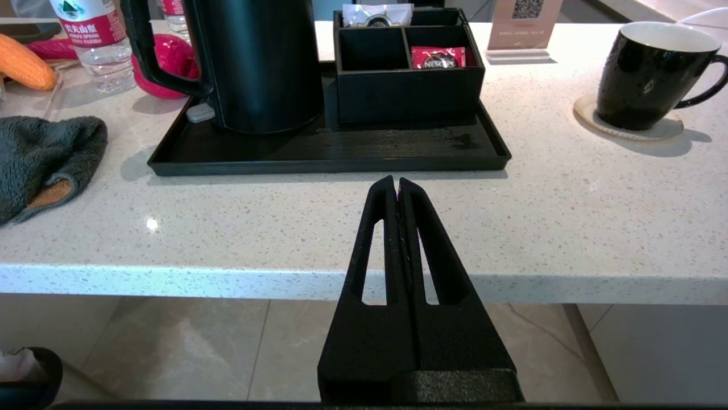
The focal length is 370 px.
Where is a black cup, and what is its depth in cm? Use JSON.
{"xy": [648, 74], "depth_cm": 38.1}
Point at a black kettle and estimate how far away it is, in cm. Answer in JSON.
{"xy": [255, 62], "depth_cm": 36.2}
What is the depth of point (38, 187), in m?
0.34
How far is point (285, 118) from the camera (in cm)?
40.7
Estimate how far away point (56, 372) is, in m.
0.78
